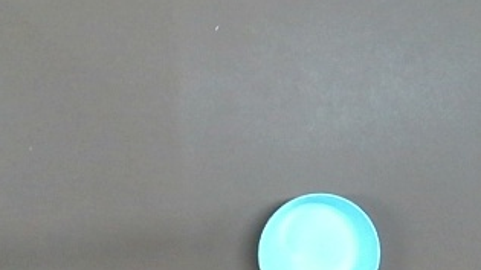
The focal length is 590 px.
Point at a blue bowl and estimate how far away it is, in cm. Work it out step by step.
Pixel: (319, 255)
Edge pixels: (257, 253), (380, 253)
Size in the image = 380 − 257 = 123 px
True size ≈ 12.3 cm
Depth = focal length × true size ÷ size in the image = 590 × 12.3 ÷ 123 = 59.0 cm
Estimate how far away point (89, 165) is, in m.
0.608
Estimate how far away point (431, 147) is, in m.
0.606
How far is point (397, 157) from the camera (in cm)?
60.8
